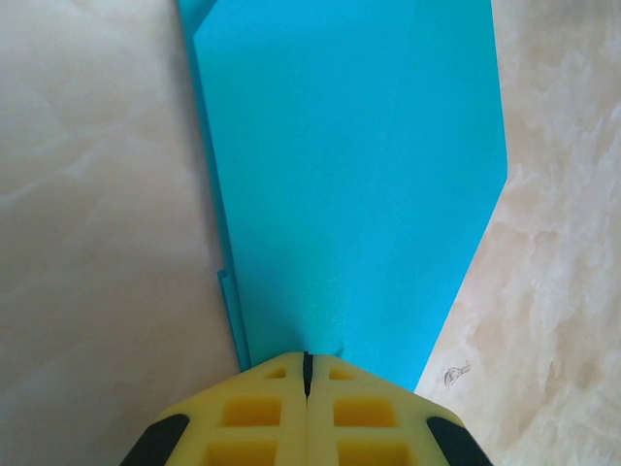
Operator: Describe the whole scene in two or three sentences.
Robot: A flat, bright blue folded item with angled corners lies on a pale, marbled surface. The tips of a yellow gripper with dark parts reach in from the bottom edge and meet at the lower end of the blue item. A small dark scribble-like mark is on the surface to the right.
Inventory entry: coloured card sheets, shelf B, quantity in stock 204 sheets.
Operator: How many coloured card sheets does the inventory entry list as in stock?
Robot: The entry lists 204 sheets in stock.
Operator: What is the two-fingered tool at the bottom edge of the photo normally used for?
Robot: It is normally used for grasping and holding objects.
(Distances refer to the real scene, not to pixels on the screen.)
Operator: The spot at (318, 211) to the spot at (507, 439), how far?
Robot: about 14.1 cm
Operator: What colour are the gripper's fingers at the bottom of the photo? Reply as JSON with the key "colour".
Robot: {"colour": "yellow"}
